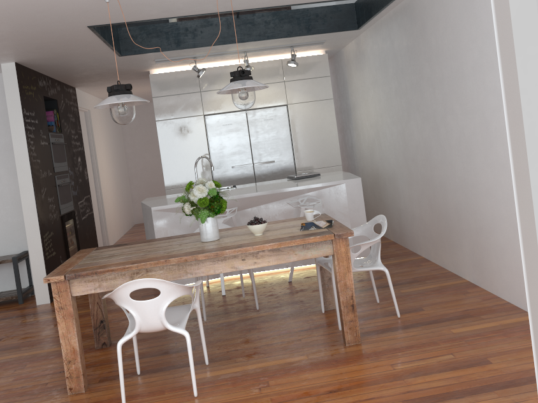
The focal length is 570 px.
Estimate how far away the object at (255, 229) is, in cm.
389.8
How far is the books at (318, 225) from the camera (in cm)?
393.9
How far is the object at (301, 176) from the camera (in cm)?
641.5
